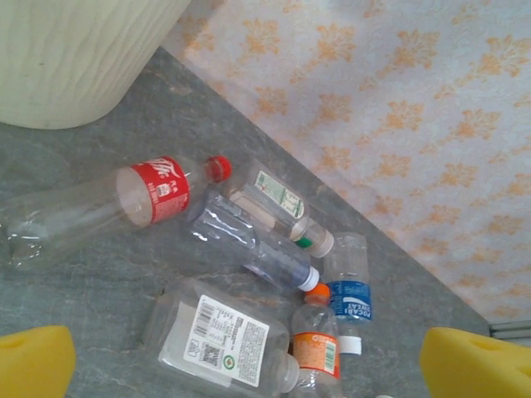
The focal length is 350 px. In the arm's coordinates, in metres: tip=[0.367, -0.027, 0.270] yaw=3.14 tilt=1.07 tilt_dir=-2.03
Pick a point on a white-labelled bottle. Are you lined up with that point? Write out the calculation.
White-labelled bottle: at (205, 339)
Going straight down, the gripper lands at: (51, 370)
Gap right in the picture ~ 0.112 m
Gap up in the picture ~ 0.026 m
Picture right, in the arm's axes = (cos(yaw), sin(yaw)) = (cos(3.14), sin(3.14)) = (-1.000, 0.002)
Picture up, in the arm's axes = (-sin(yaw), cos(yaw)) = (-0.002, -1.000)
Move = gap right * picture right + gap up * picture up = 0.112 * (-1.000, 0.002) + 0.026 * (-0.002, -1.000) = (-0.112, -0.026) m
New position = tip + move = (0.367, -0.027) + (-0.112, -0.026) = (0.255, -0.053) m
Distance to move = sqrt((-0.112)**2 + (-0.026)**2) = 0.115 m
Lined up (within 0.02 m)? 0.115 >= 0.02, so no
